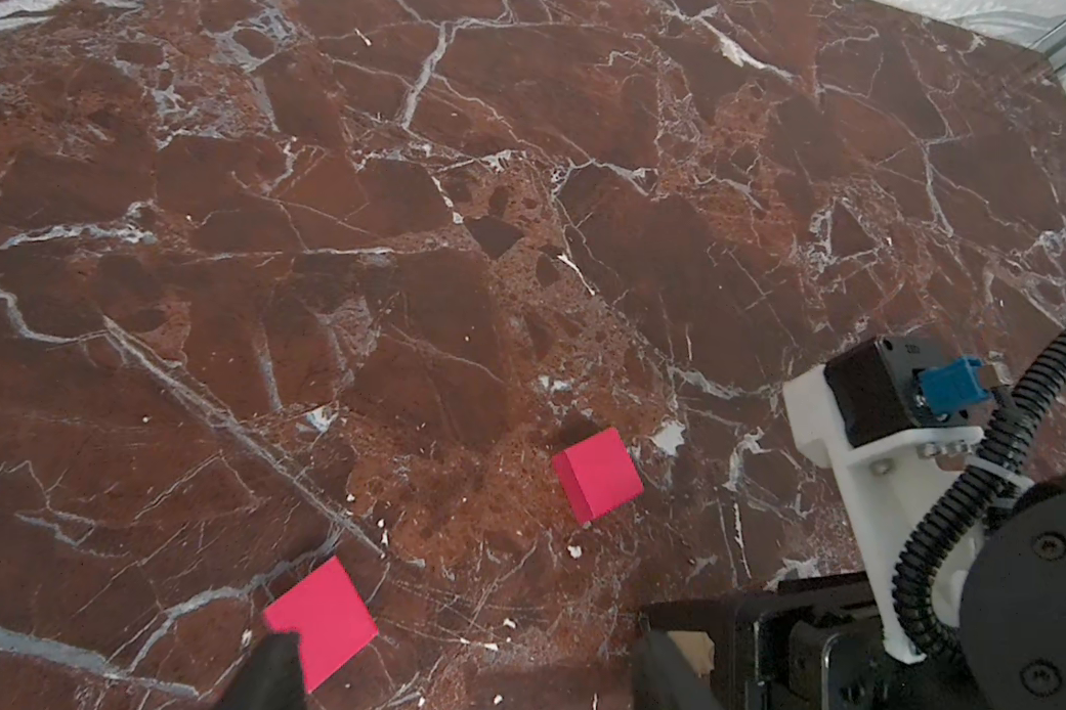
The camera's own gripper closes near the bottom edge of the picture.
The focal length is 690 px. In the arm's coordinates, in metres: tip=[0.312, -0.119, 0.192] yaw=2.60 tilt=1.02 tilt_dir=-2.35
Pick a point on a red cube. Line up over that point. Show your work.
Red cube: at (320, 608)
Going straight down, the gripper lands at: (279, 696)
Gap right in the image: about 0.008 m
Gap up in the image: about 0.026 m
Image right, in the arm's axes = (cos(yaw), sin(yaw)) = (cos(2.60), sin(2.60)) = (-0.857, 0.516)
Image up, in the arm's axes = (-sin(yaw), cos(yaw)) = (-0.516, -0.857)
Move = gap right * image right + gap up * image up = 0.008 * (-0.857, 0.516) + 0.026 * (-0.516, -0.857) = (-0.020, -0.018) m
New position = tip + move = (0.312, -0.119) + (-0.020, -0.018) = (0.292, -0.137) m
Length of the move = sqrt((-0.020)^2 + (-0.018)^2) = 0.027 m
Lined up before moving (within 0.02 m)? 0.027 >= 0.02, so no
